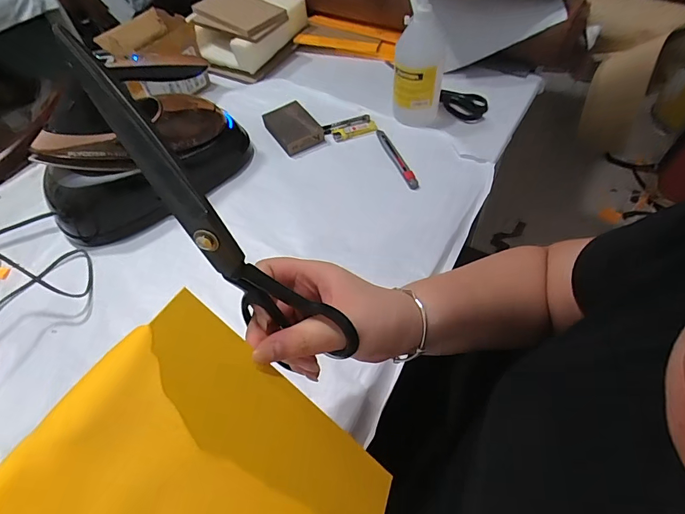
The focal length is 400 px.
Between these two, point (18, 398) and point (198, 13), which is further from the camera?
point (198, 13)

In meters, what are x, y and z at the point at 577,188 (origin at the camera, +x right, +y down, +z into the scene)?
(1.001, -0.292, 1.720)

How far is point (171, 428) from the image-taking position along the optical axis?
0.21 meters

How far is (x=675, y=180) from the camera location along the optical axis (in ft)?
4.84

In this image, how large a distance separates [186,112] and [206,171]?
10.1cm

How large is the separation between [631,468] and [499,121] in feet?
1.75

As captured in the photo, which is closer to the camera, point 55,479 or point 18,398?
point 55,479

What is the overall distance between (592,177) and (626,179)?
4.66 inches

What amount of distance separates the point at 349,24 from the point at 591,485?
89.2cm

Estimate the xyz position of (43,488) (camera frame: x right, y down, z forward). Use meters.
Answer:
(-0.127, 0.098, 0.171)

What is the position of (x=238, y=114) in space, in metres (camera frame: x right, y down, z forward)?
(-0.184, -0.252, 0.715)

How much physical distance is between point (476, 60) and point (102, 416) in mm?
783

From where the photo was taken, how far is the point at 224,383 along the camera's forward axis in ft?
0.80

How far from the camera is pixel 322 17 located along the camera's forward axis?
0.89m

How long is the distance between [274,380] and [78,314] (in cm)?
38.8

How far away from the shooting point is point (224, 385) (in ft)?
0.80

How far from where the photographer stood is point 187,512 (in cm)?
20.5

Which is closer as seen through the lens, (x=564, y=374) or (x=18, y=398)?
(x=564, y=374)

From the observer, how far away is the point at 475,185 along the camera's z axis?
0.60 meters

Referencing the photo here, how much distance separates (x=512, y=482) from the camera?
345 millimetres

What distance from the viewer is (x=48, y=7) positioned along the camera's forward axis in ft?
4.45

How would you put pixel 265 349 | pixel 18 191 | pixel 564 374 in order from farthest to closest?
pixel 18 191 → pixel 564 374 → pixel 265 349

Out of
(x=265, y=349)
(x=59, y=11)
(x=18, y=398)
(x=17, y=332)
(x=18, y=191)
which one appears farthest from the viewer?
(x=59, y=11)
